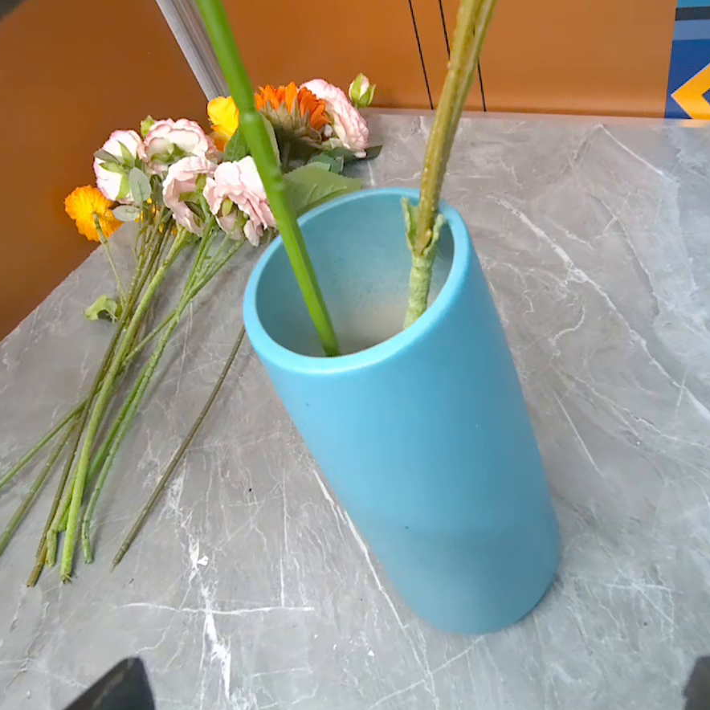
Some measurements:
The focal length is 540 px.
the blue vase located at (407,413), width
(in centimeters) About 7.1cm, judging by the image.
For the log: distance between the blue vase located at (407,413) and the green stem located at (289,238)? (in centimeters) About 5.8cm apart.
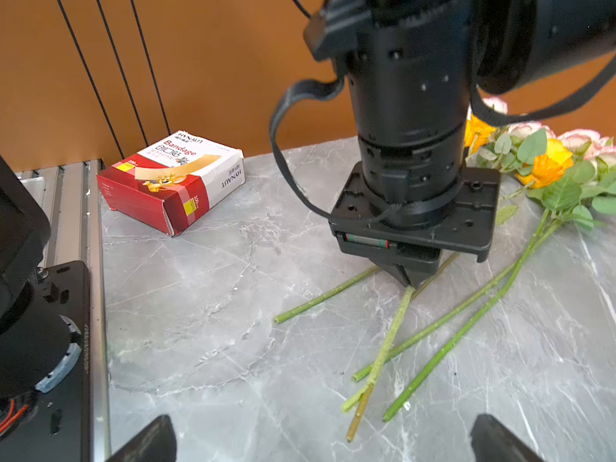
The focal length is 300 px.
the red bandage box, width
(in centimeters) About 15.7cm, judging by the image.
